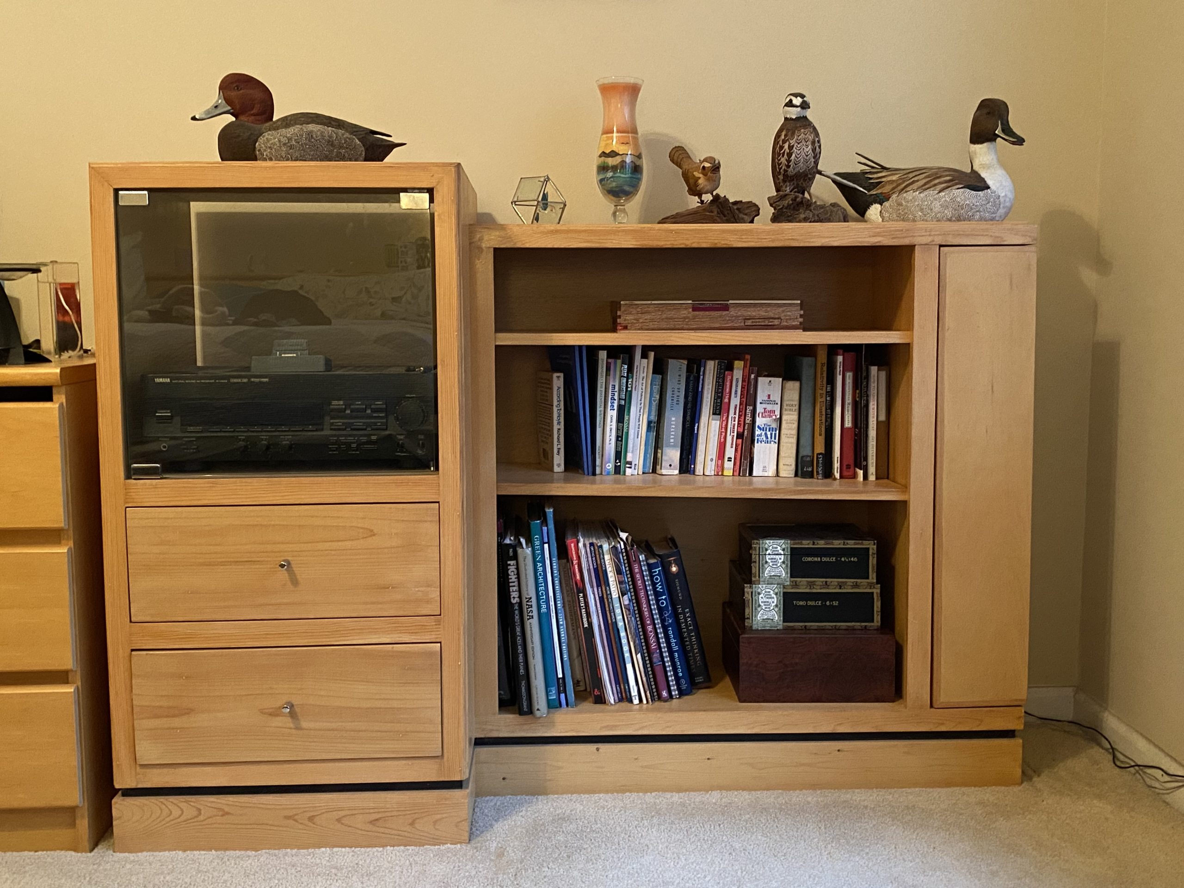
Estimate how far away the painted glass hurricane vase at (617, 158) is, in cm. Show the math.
Opposite edges: (619, 76), (619, 223)
Real size ≈ 29.5 cm
Apparent size = 223 - 76 = 147 px
Focal length ≈ 1020 px
Depth = focal length · real size / apparent size = 1020 · 29.5 / 147 = 204.7 cm
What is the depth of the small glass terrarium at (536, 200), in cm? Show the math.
Opposite edges: (510, 202), (566, 202)
Real size ≈ 11.2 cm
Apparent size = 566 - 510 = 56 px
Depth = focal length · real size / apparent size = 1020 · 11.2 / 56 = 204.0 cm
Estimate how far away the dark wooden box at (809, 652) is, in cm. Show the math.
Opposite edges: (722, 652), (896, 652)
Real size ≈ 34.3 cm
Apparent size = 896 - 722 = 174 px
Depth = focal length · real size / apparent size = 1020 · 34.3 / 174 = 201.1 cm
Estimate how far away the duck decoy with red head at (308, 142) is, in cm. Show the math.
Opposite edges: (218, 88), (385, 159)
Real size ≈ 31.7 cm
Apparent size = √((385 - 218)² + (159 - 88)²) = 181 px
Depth = focal length · real size / apparent size = 1020 · 31.7 / 181 = 178.6 cm
